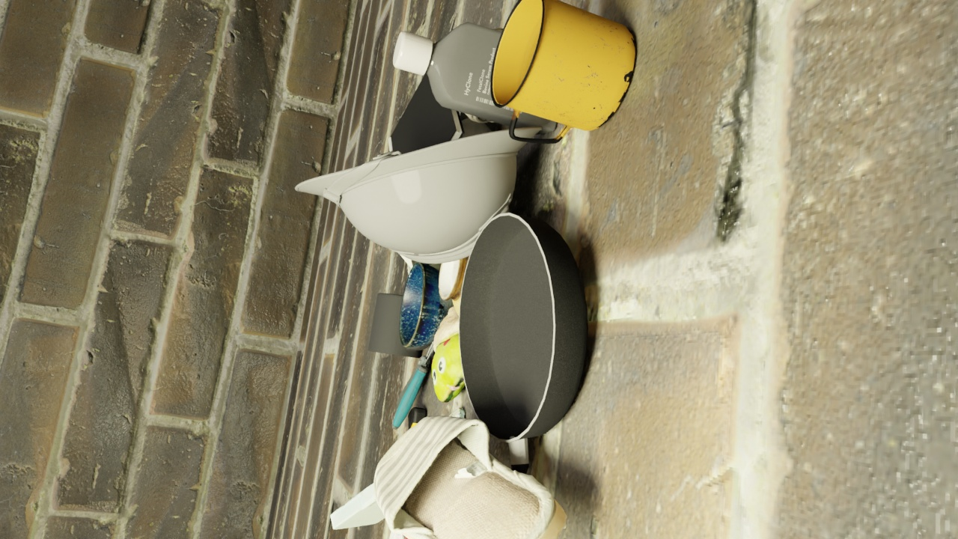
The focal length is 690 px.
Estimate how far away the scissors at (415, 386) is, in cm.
97.3
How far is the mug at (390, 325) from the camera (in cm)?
102.1
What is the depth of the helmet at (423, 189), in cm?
71.4
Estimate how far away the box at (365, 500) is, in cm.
83.0
